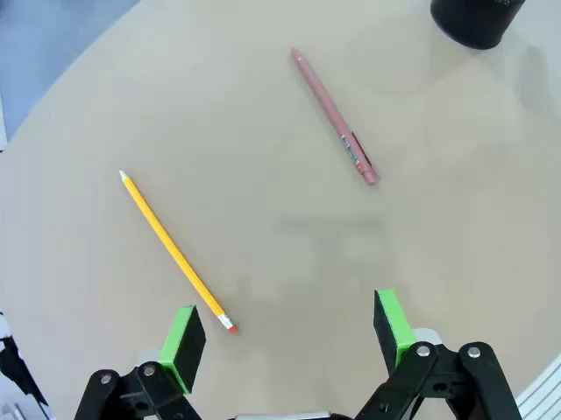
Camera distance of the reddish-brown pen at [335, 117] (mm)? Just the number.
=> 255
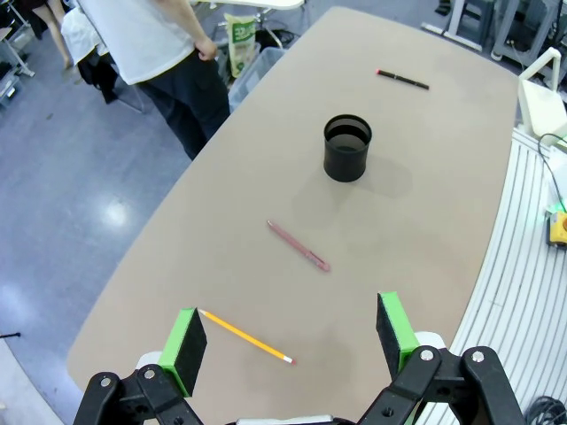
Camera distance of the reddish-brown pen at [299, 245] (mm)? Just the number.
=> 559
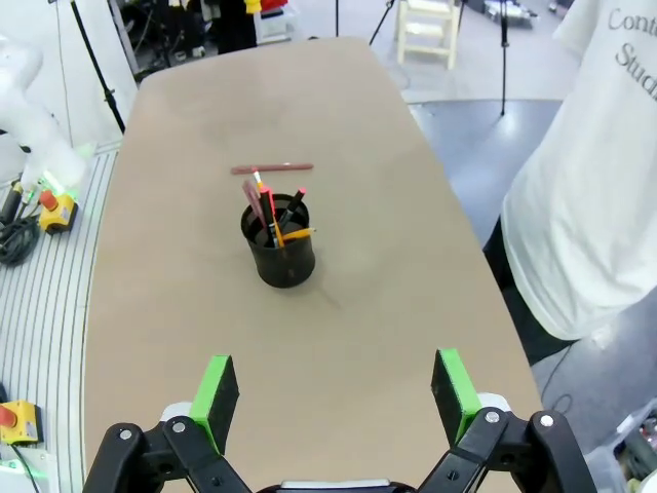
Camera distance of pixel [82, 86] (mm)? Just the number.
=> 1404
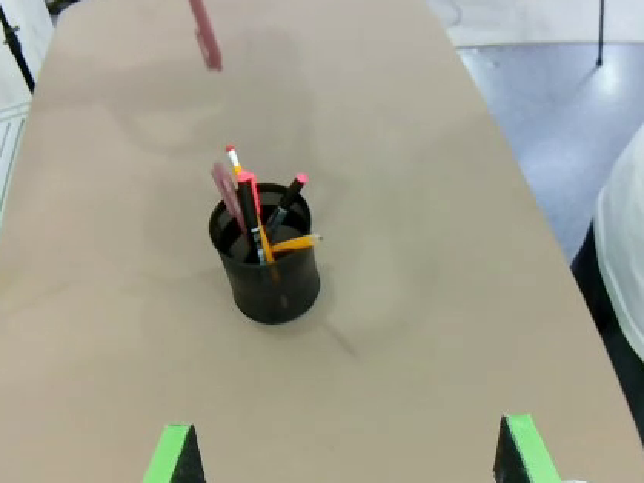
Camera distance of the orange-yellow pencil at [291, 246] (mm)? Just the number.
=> 431
